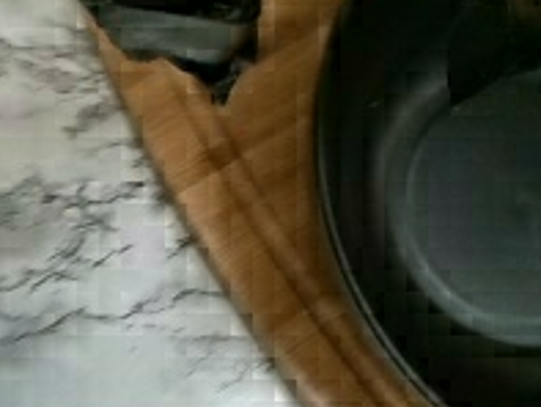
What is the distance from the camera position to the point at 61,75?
28.1 cm

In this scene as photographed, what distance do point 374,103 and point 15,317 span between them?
131 millimetres

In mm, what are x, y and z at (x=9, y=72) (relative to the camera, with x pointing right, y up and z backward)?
(-87, 44, -279)

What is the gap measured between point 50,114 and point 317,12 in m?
0.09

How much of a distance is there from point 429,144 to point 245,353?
8.9 centimetres

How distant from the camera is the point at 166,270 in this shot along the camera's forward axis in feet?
0.90

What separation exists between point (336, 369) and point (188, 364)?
0.05 m

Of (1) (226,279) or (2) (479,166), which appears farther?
(2) (479,166)

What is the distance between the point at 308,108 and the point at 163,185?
53mm

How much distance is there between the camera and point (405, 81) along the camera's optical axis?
0.27m

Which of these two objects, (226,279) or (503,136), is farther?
(503,136)

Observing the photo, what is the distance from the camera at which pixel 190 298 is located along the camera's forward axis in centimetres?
27.3

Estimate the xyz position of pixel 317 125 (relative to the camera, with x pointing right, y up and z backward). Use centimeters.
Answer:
(1.1, 1.9, -20.4)

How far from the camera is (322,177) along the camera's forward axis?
202mm

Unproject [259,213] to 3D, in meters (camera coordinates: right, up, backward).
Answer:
(-0.003, -0.003, -0.265)

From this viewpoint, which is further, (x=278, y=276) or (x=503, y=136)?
(x=503, y=136)

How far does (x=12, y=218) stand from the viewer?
0.880ft

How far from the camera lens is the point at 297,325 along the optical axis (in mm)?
259

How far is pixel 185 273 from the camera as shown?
274 mm

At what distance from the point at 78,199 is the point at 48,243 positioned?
0.057 feet

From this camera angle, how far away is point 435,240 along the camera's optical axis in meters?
0.27
